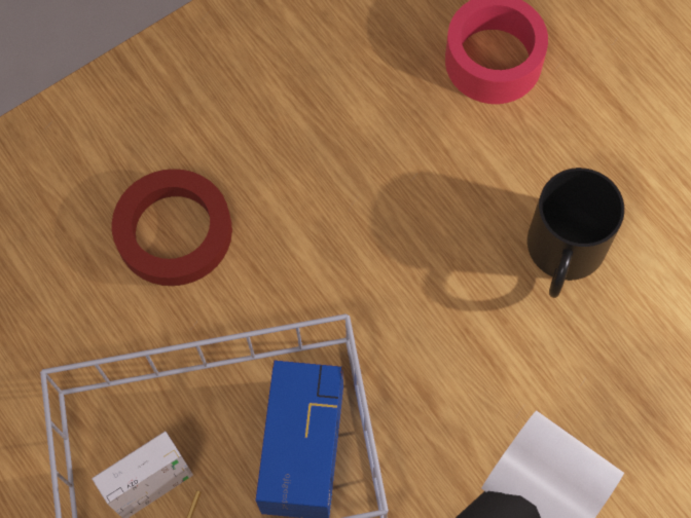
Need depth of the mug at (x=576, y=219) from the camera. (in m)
1.26 m
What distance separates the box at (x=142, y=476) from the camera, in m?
1.09 m
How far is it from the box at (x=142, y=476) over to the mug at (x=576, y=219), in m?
0.49 m
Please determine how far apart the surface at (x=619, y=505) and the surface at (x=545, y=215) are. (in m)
0.29 m
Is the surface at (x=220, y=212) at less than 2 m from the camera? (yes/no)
yes
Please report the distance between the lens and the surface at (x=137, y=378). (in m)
1.21 m
